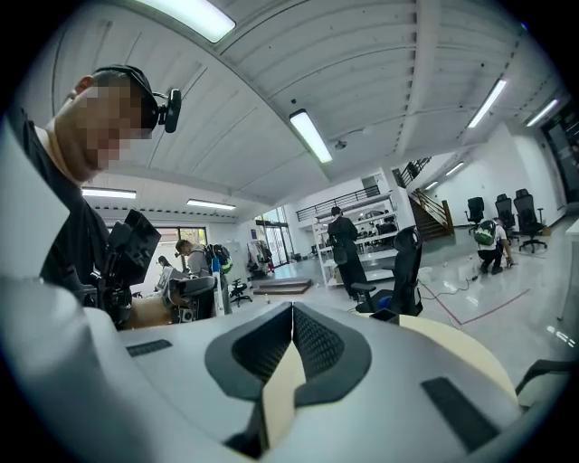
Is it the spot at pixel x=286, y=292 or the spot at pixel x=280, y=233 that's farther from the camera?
the spot at pixel x=280, y=233

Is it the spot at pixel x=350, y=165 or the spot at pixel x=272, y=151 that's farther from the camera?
the spot at pixel x=350, y=165

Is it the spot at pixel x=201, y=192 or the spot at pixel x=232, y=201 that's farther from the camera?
the spot at pixel x=232, y=201

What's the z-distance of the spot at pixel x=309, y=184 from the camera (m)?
3.6 m

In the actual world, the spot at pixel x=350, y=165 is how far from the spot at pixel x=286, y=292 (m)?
3.6 m

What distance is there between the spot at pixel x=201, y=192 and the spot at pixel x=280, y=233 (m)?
3.5 m

